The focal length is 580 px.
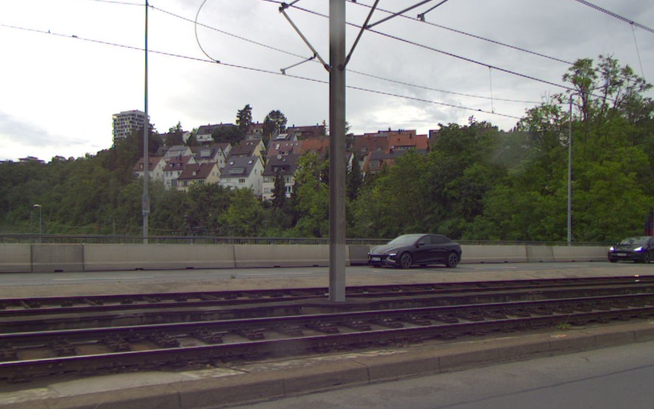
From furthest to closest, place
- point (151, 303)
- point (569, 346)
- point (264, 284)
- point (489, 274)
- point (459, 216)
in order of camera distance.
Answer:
point (459, 216), point (489, 274), point (264, 284), point (151, 303), point (569, 346)

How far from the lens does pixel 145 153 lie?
2275 centimetres

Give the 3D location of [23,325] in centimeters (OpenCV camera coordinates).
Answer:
(-426, 164, 757)

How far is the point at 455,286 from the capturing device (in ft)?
48.5

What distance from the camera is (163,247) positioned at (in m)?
20.8

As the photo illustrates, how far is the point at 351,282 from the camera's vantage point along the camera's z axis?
1484 cm

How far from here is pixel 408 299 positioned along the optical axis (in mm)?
12104

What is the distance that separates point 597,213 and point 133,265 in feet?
122

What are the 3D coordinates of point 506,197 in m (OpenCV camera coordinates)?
(15.68, -0.52, 54.50)

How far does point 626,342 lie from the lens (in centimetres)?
819

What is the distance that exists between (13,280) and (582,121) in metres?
46.6

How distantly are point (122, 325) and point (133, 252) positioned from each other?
13.2 meters

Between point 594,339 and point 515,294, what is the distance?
5934mm

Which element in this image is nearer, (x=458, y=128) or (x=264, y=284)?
(x=264, y=284)

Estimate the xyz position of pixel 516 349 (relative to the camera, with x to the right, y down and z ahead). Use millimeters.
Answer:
(2225, 1675, 7264)

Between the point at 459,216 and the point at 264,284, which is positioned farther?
the point at 459,216

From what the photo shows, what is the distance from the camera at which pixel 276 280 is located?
14.7 metres

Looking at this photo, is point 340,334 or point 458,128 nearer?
point 340,334

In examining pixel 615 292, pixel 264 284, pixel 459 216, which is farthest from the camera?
pixel 459 216

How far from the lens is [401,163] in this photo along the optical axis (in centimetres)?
6140

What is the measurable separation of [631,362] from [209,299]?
21.9ft

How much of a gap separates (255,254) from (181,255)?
328 centimetres

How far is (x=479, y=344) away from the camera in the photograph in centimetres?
680
